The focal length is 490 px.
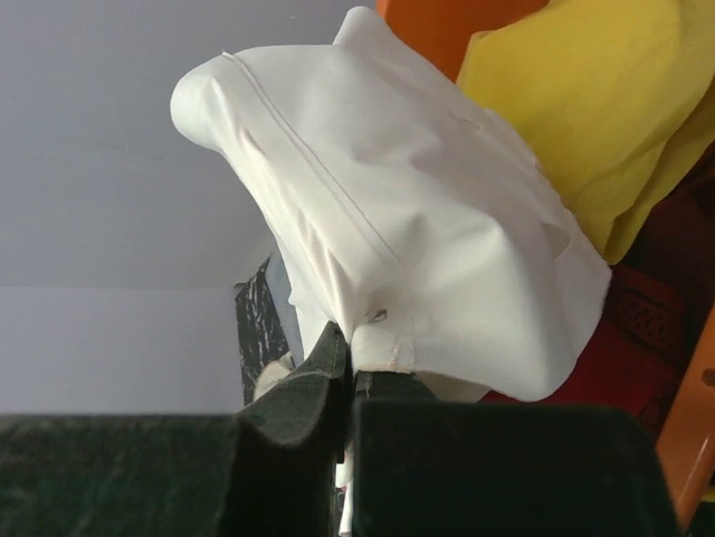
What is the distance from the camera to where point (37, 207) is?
648 millimetres

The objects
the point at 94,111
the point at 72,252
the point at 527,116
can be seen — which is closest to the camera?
the point at 527,116

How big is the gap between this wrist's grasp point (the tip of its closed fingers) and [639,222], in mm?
119

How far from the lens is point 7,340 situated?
0.803m

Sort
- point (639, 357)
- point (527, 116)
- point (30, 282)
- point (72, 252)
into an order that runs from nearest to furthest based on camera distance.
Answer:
1. point (639, 357)
2. point (527, 116)
3. point (72, 252)
4. point (30, 282)

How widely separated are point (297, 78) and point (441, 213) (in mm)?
60

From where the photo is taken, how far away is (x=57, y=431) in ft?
0.110

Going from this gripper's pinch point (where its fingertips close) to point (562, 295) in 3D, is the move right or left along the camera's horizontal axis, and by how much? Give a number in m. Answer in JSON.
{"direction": "right", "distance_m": 0.060}

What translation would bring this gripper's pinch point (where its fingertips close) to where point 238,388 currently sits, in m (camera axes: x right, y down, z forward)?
(-0.226, 0.210, 0.785)

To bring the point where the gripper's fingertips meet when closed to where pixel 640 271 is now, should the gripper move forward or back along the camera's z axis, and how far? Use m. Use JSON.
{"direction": "forward", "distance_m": 0.034}

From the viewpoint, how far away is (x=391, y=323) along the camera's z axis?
121 millimetres

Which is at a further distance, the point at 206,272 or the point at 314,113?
the point at 206,272

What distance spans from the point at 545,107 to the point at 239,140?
0.612ft

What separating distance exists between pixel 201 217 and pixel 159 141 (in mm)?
183

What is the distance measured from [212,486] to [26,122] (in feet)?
1.953

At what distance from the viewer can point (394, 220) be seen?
0.123 metres

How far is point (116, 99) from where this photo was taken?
491 mm

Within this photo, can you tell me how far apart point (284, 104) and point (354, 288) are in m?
0.059

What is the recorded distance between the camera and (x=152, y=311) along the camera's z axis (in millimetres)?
921

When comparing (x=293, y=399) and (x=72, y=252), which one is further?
(x=72, y=252)

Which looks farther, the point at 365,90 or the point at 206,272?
the point at 206,272

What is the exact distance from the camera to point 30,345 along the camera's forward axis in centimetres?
81.4

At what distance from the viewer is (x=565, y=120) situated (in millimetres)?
244

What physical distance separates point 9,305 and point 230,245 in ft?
1.230

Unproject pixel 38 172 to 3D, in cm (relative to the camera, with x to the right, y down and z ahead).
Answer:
(-37.0, -11.1, 58.1)

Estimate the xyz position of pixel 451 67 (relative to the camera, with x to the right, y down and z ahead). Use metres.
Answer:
(0.069, -0.145, 0.347)

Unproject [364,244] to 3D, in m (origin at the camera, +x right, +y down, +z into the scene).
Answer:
(0.002, -0.006, 0.121)
